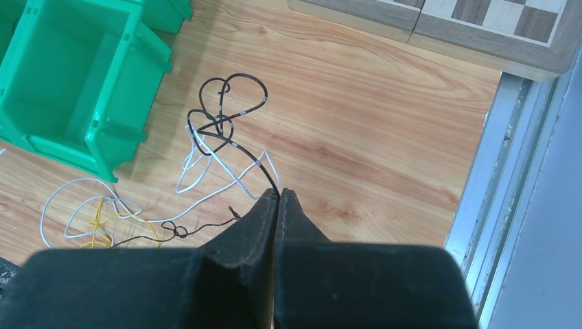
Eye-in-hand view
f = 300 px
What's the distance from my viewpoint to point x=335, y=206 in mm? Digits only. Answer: 311
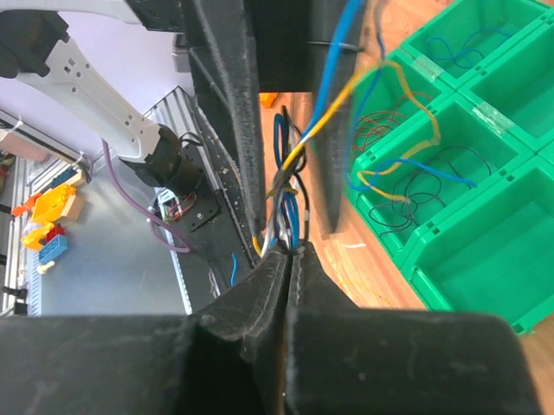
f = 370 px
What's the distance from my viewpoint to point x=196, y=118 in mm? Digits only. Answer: 801
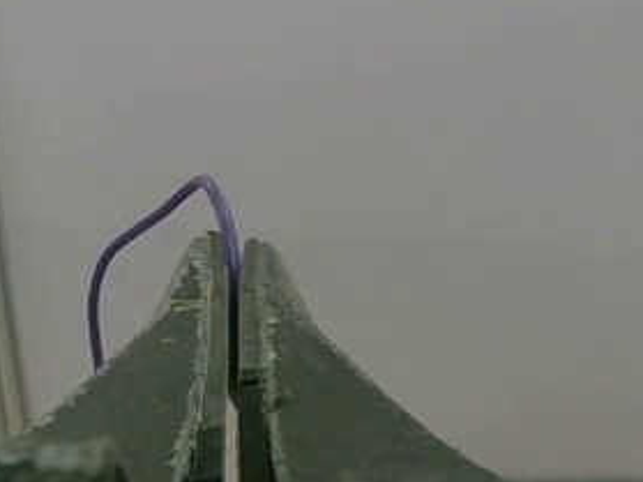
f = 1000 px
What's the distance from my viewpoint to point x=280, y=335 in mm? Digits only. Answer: 105
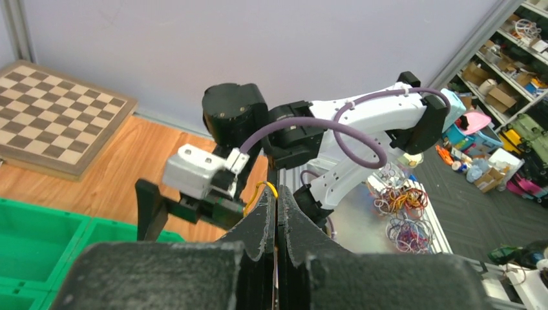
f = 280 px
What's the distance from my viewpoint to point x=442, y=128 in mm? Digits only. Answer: 456
